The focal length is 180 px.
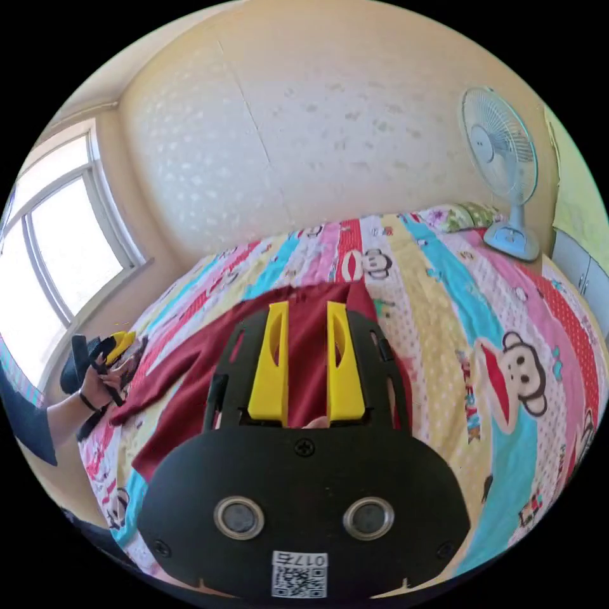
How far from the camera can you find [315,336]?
35.0 cm

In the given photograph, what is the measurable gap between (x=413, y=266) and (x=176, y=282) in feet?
4.672

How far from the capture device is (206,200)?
3.246 feet

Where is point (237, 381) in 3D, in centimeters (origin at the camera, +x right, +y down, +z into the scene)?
(-2.9, 3.0, 6.9)

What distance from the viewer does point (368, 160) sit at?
64.5cm

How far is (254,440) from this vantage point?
0.045m

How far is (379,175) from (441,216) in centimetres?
35.9

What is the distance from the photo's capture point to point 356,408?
0.199ft

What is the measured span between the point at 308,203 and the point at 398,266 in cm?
67.5

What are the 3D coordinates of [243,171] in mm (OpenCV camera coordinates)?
(-363, -819, 819)

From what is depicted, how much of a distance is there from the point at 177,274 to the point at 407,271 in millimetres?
1884

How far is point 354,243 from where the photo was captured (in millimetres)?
673

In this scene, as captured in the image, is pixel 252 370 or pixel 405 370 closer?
pixel 252 370

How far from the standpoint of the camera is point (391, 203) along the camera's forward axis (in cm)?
76.2

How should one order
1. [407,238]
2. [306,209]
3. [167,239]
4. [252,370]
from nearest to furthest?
1. [252,370]
2. [407,238]
3. [306,209]
4. [167,239]

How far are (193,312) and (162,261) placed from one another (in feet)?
3.984

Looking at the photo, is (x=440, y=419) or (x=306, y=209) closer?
(x=440, y=419)

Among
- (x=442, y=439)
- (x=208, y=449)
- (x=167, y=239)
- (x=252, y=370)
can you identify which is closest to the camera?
(x=208, y=449)

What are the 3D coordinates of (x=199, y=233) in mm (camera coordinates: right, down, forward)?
(-848, -615, 1193)

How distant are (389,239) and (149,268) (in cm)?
185.2

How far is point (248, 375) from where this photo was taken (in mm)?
71

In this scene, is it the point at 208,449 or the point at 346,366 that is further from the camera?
the point at 346,366

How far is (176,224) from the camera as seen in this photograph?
1.175m
